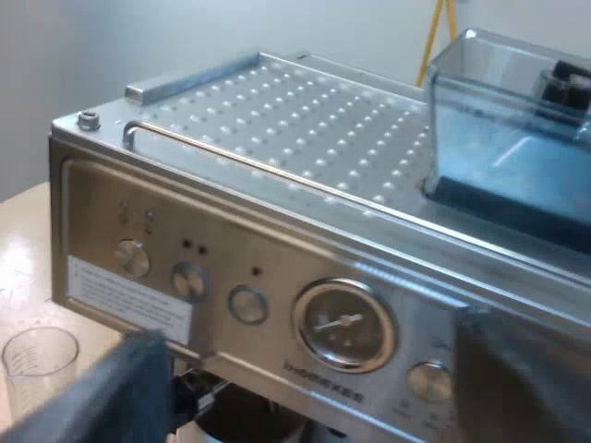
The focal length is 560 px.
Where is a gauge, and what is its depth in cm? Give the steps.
Position in the image: (343, 325)
Endpoints: (295, 325), (392, 325)
Size in pixels = 392 − 295 = 97 px
Real size ≈ 4.4 cm
Distance from the camera = focal length × real size ÷ size in pixels = 560 × 4.4 ÷ 97 = 25.4 cm
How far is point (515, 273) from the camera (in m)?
0.226
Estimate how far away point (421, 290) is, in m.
0.223
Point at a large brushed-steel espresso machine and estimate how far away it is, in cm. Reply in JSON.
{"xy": [300, 214], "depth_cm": 23.3}
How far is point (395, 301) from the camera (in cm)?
22.9
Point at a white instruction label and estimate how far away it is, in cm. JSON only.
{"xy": [103, 290], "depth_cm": 28.3}
